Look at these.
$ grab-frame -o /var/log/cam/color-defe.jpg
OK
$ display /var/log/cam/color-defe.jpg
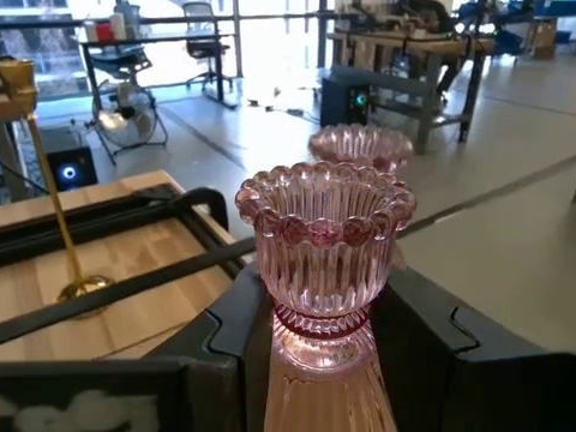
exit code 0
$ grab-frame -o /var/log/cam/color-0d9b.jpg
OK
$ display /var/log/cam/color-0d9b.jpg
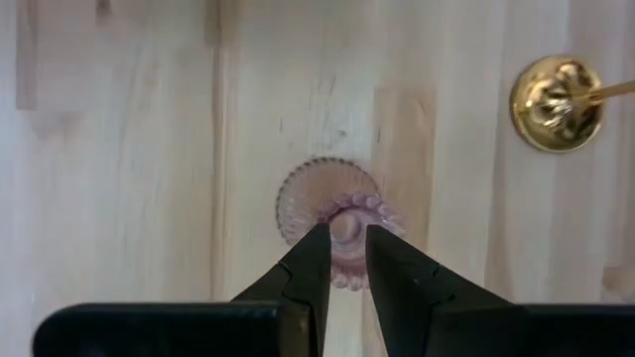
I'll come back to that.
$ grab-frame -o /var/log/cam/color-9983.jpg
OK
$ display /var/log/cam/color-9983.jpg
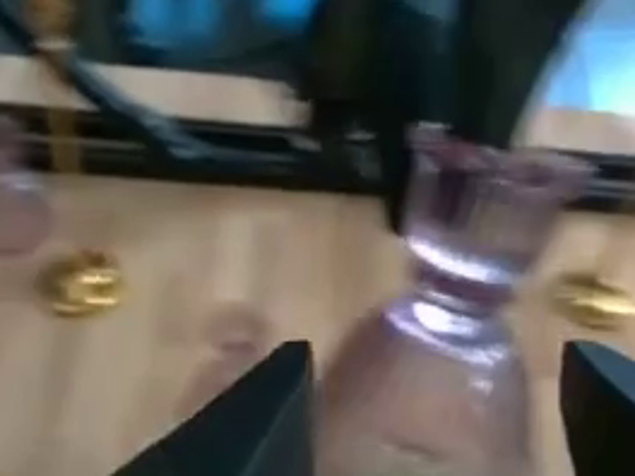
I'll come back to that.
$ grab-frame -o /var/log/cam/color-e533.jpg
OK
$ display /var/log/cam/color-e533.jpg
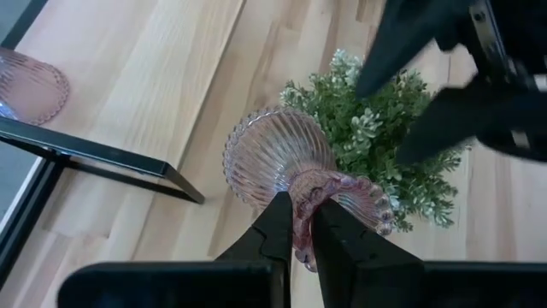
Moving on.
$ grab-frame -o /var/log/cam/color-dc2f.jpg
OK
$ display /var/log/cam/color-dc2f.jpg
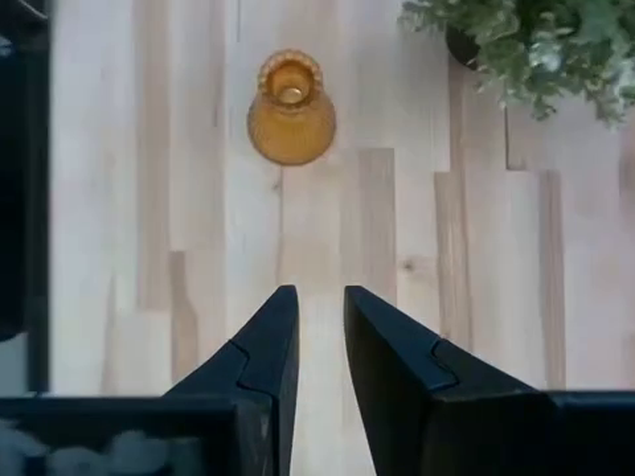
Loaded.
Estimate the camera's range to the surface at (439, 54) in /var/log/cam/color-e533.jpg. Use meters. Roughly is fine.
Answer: roughly 0.5 m
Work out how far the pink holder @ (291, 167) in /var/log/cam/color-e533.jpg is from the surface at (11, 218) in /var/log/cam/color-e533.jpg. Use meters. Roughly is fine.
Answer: roughly 0.4 m
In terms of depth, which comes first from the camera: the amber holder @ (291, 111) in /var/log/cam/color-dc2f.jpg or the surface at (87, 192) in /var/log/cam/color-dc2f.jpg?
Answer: the amber holder @ (291, 111) in /var/log/cam/color-dc2f.jpg
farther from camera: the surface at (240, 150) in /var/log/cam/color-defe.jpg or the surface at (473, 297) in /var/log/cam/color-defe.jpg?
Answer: the surface at (240, 150) in /var/log/cam/color-defe.jpg
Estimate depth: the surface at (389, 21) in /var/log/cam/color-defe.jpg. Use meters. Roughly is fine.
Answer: roughly 3.3 m
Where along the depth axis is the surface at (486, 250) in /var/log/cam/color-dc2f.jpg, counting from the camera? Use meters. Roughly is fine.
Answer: roughly 0.3 m
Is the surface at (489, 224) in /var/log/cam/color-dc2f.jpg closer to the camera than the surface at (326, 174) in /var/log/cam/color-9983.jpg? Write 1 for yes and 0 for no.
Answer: 1
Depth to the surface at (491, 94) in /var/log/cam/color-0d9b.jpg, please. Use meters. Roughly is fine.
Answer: roughly 0.2 m
